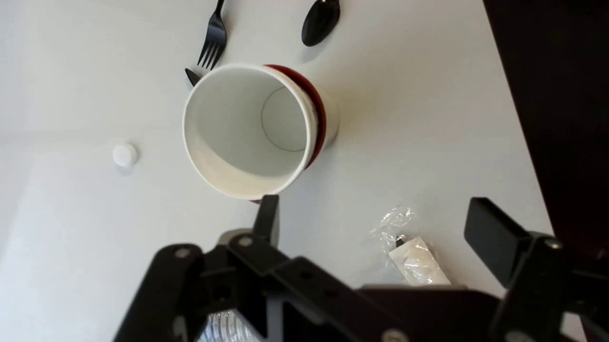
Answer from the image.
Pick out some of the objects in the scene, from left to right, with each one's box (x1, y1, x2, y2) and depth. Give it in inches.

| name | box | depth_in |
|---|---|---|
| white round cap | [113, 142, 138, 168] | 16.6 |
| white paper cup | [183, 64, 339, 200] | 11.9 |
| black plastic fork | [197, 0, 227, 70] | 14.5 |
| black plastic spoon | [302, 0, 340, 47] | 13.0 |

